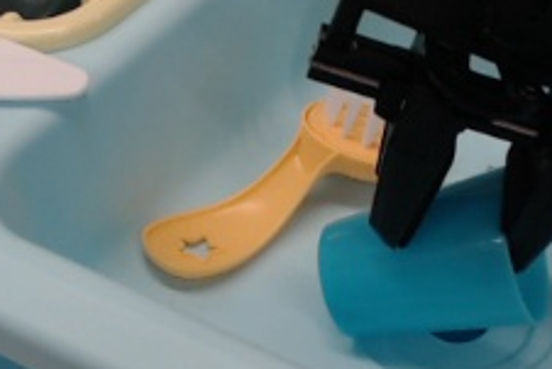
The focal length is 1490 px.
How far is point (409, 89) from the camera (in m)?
0.350
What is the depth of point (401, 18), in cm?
33.4
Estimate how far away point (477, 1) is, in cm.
34.4
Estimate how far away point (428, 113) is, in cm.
34.4
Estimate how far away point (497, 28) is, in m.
0.334
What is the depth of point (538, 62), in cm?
33.5
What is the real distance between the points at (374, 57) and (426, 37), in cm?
1.3
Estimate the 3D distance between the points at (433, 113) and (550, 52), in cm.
3.1
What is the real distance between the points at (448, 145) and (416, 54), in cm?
2.3
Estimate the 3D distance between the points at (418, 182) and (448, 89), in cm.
2.7
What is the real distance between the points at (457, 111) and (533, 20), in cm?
2.9
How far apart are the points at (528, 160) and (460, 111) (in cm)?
4.4
